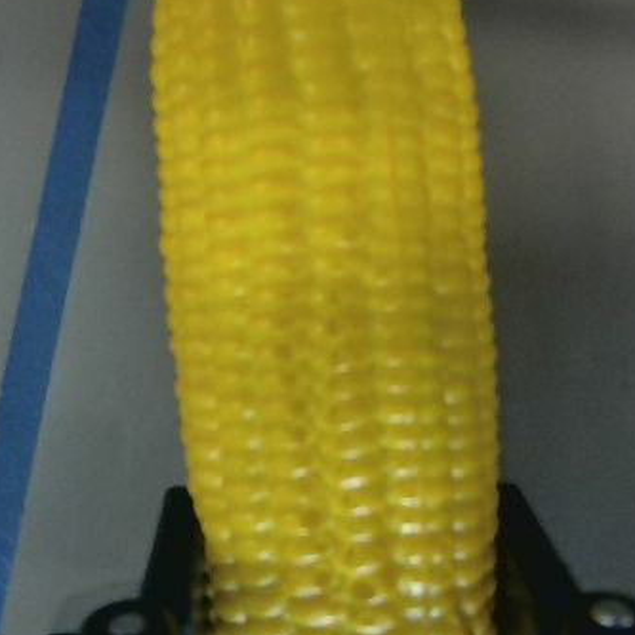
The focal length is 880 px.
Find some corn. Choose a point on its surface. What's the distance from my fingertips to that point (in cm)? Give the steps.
Where the fingertips would meet: pixel (338, 537), depth ≈ 16.0 cm
Corn: pixel (330, 323), depth ≈ 12.1 cm
Ahead = object depth − fingertip depth = 12.1 − 16.0 = -3.9 cm
Right of the fingertips ≈ -0.4 cm
Down from the fingertips ≈ -4.4 cm
Straight-line distance = √(ahead² + right² + down²) = √((-3.9)² + (-0.4)² + (-4.4)²) = 5.9 cm
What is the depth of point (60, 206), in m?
0.180
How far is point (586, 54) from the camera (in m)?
0.163
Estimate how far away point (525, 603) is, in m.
0.125
